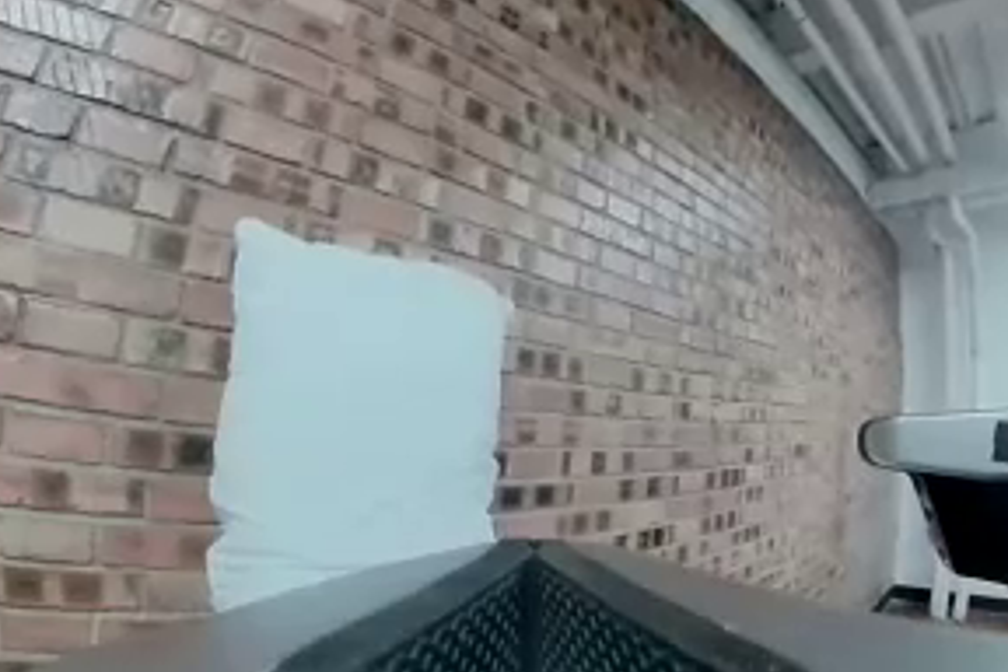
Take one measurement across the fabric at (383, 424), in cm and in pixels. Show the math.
Real size ≈ 29.8 cm
Edge pixels: (223, 413), (495, 432)
Apparent size = sqrt((495 - 223)^2 + (432 - 413)^2) = 273 px
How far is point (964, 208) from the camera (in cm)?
246.4
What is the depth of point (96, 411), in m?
0.504
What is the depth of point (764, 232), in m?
1.647
